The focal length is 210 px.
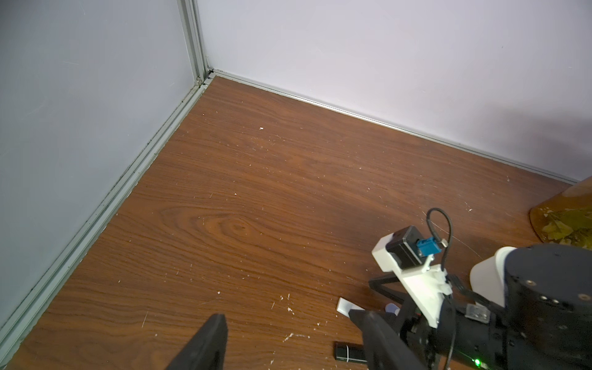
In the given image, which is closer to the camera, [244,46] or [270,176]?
[270,176]

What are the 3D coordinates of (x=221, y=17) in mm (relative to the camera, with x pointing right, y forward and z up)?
(-175, 486, 394)

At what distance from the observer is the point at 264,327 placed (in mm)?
281

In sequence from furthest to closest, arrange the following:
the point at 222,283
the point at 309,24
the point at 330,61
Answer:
1. the point at 330,61
2. the point at 309,24
3. the point at 222,283

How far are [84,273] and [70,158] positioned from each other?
6.22 inches

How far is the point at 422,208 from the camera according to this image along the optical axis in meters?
0.438

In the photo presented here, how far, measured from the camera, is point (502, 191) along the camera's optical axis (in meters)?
0.517

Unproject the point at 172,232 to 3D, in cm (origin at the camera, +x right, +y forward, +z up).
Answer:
(-19.2, 32.2, -5.1)

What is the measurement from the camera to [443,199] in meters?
0.464

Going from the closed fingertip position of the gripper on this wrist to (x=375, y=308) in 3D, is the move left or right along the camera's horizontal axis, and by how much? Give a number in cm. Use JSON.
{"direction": "right", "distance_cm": 12.3}

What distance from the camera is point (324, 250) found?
0.352m

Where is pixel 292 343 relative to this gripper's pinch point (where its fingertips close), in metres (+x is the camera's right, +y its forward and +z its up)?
(-0.005, 0.183, -0.132)

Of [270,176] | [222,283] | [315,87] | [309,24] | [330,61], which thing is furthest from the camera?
[315,87]

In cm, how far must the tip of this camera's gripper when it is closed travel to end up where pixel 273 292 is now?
22.7

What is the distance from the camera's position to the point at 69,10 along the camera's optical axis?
266 mm

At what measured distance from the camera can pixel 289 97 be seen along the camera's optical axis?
0.569 meters

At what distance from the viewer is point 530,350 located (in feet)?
0.513

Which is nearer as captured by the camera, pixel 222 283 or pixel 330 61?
pixel 222 283

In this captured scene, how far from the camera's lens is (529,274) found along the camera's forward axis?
5.95 inches

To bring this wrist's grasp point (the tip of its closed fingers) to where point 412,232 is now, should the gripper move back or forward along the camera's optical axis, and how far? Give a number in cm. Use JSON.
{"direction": "forward", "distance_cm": 12.0}

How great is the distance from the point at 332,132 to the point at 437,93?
27.7 cm

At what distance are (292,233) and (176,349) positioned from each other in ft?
0.686

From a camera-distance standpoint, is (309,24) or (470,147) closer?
(309,24)

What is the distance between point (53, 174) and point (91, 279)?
0.147 metres

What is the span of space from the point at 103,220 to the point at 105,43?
0.255m

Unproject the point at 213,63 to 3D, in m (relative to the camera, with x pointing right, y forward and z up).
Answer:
(-0.226, 0.565, 0.343)

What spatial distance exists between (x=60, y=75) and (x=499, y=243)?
0.788 metres
